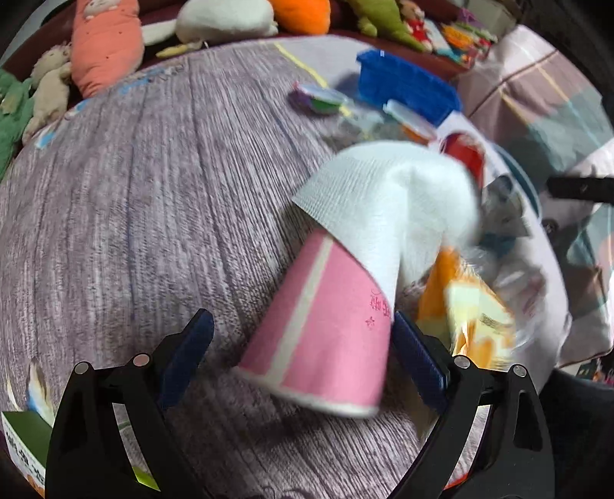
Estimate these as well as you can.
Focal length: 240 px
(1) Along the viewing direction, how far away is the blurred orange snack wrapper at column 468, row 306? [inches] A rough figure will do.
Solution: 4 in
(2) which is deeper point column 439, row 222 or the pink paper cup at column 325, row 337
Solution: Point column 439, row 222
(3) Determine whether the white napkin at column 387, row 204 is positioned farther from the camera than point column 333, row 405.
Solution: Yes
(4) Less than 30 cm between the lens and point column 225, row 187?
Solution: Yes
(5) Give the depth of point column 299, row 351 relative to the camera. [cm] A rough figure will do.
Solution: 8 cm
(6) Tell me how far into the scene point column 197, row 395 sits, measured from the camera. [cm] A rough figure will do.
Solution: 11 cm
